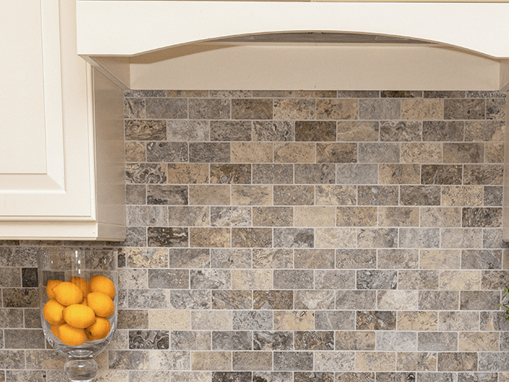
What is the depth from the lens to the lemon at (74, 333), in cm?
158.7
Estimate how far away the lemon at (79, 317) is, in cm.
157.2
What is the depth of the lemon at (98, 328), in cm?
160.9
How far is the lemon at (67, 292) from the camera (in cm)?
158.1
